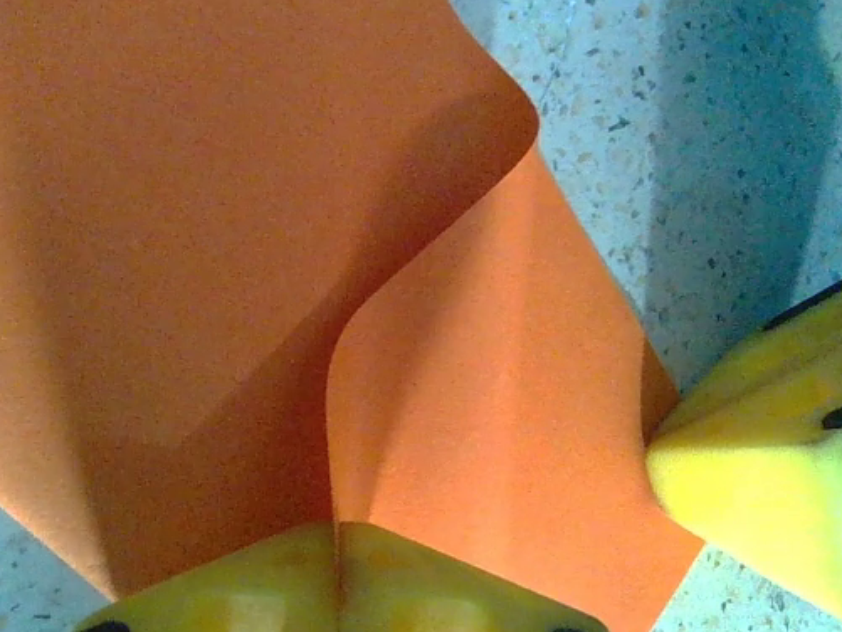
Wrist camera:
Q: The orange sheet seen at (115, 160) — how much sideways and how much up or down to line up?
A: left: 2.8 centimeters, up: 5.4 centimeters
